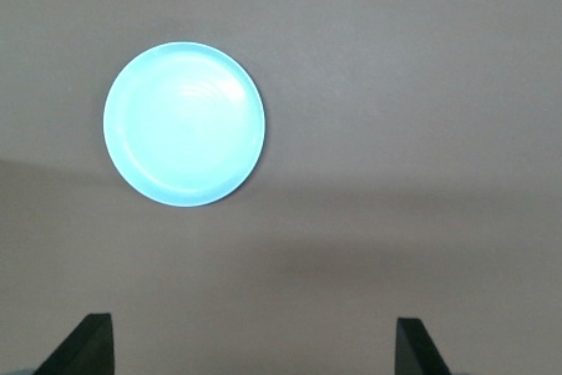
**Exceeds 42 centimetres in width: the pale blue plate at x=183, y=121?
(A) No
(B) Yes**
(A) No

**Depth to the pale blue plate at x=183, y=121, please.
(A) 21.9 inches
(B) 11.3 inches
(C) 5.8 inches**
(A) 21.9 inches

